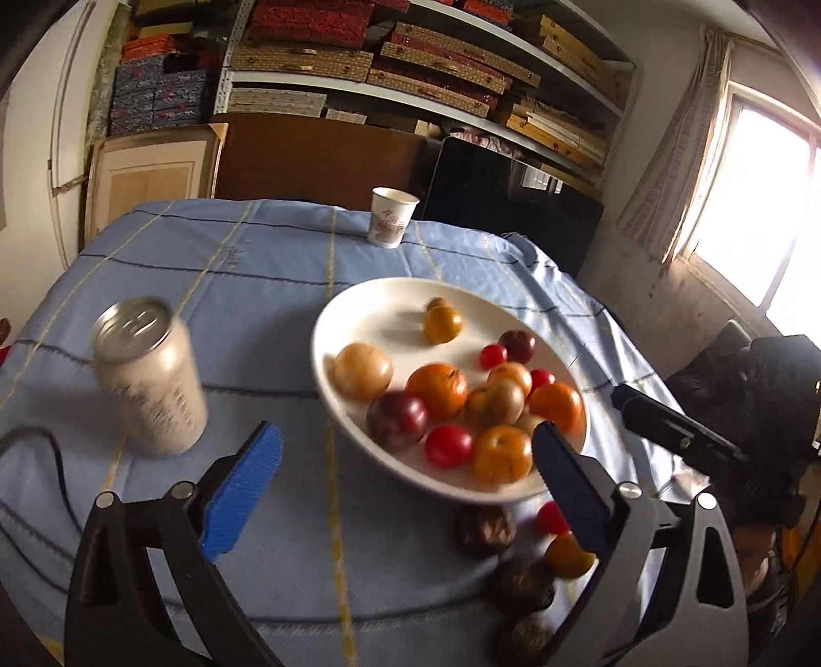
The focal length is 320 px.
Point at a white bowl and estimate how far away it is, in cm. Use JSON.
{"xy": [383, 313], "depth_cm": 31.9}
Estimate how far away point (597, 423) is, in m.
0.303
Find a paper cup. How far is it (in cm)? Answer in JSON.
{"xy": [391, 207], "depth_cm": 44.0}
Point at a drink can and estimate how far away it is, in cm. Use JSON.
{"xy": [141, 344], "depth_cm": 11.6}
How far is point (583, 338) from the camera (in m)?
0.446
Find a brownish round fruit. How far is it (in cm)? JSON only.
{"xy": [363, 369], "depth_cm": 22.0}
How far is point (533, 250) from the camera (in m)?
0.650
